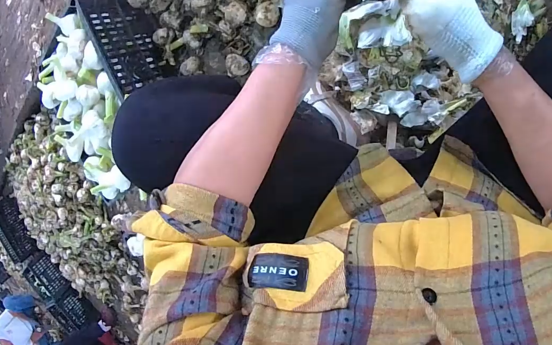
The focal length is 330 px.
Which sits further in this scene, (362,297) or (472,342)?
(362,297)

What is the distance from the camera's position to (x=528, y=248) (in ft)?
0.58

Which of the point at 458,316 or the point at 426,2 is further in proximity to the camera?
the point at 426,2

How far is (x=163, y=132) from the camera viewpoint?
318mm

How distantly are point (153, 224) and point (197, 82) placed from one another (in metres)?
0.14

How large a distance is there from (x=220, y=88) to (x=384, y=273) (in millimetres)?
223

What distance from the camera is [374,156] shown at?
0.37 meters

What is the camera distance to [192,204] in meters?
0.28

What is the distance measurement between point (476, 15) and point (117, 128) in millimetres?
363

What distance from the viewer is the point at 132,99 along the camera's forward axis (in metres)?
0.32

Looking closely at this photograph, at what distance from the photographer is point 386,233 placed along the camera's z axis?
9.61 inches

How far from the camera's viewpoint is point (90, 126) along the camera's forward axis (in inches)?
24.01

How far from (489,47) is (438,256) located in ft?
0.55

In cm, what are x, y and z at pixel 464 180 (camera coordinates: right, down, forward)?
(19.6, 1.4, 30.4)

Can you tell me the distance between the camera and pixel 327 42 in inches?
10.60

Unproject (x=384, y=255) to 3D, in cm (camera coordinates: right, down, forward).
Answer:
(7.7, 6.2, 22.5)

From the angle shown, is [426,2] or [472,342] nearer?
[472,342]

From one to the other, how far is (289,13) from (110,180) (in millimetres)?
606

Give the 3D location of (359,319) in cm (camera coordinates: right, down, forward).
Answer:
(5.2, 10.1, 19.9)

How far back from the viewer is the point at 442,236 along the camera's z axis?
222 millimetres

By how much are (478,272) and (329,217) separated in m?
0.18
